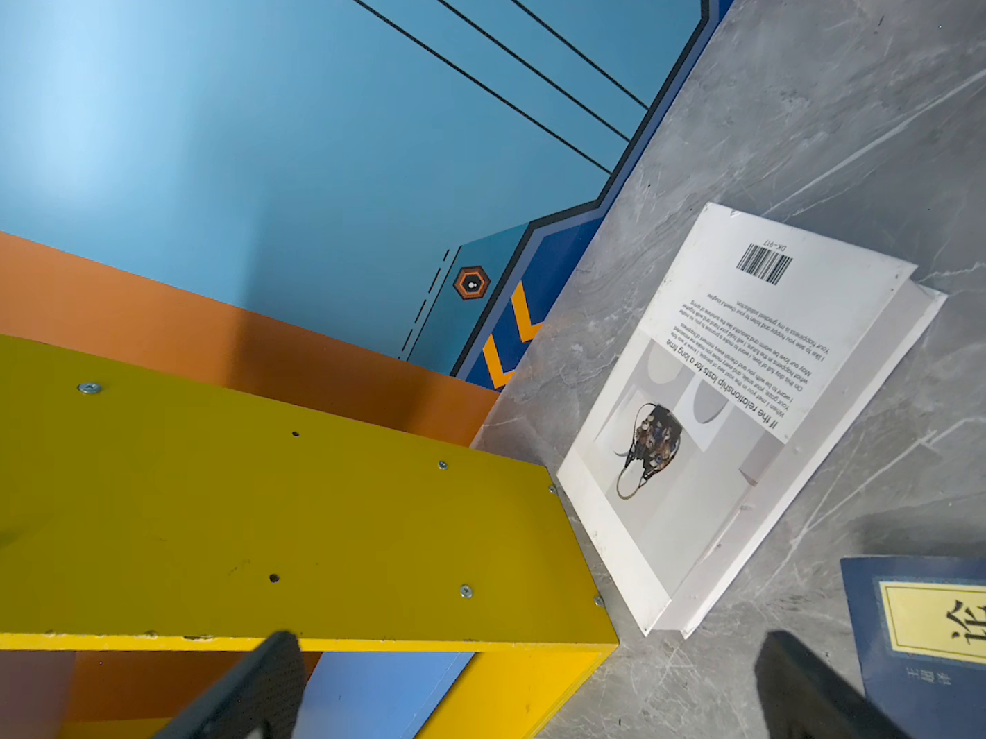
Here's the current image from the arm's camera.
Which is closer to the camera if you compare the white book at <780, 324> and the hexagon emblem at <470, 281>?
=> white book
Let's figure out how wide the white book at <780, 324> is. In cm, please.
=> 16.6
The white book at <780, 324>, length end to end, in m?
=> 0.260
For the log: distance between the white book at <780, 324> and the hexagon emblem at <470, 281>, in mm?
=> 390
